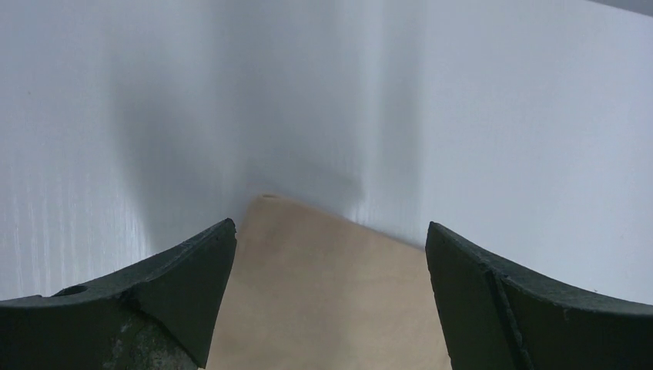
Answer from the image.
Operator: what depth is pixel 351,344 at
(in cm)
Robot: 19.5
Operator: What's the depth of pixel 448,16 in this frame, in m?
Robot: 0.174
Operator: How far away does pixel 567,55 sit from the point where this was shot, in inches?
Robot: 8.1
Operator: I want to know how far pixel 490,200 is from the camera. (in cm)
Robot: 20.7
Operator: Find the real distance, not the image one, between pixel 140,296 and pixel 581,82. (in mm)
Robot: 264
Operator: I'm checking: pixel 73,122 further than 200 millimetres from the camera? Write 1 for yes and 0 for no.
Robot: 0
